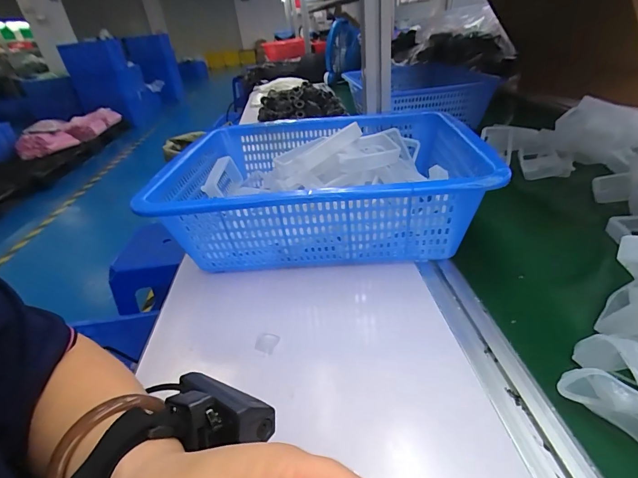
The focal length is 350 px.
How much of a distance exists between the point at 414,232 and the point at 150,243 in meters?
0.97

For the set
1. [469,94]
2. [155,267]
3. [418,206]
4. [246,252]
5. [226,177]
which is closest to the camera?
[418,206]

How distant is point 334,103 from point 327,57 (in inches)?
35.17

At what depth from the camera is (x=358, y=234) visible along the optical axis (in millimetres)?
382

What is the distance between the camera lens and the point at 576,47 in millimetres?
1009

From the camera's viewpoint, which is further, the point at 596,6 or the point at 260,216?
the point at 596,6

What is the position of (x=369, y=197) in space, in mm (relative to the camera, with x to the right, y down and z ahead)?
(48, -40, 333)

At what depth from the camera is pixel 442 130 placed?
52.6cm

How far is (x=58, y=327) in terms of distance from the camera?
27.5cm

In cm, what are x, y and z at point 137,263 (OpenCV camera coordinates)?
(-53.1, 7.0, 102.4)

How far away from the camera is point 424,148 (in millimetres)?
586

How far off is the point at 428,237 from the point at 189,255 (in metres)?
0.28

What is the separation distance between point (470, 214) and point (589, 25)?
951 millimetres

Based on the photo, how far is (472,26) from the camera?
110.4 centimetres

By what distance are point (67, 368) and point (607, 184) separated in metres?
0.70

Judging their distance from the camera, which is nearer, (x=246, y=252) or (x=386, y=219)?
(x=386, y=219)

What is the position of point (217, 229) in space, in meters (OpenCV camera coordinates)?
(-0.111, -0.011, 0.381)

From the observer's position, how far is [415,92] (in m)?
0.76

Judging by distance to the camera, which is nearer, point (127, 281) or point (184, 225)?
point (184, 225)

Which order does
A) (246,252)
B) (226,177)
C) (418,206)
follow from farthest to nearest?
(226,177) > (246,252) > (418,206)

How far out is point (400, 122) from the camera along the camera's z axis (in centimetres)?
57.7

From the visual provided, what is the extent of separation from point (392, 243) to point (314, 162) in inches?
5.82

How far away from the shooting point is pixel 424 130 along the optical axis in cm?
56.4
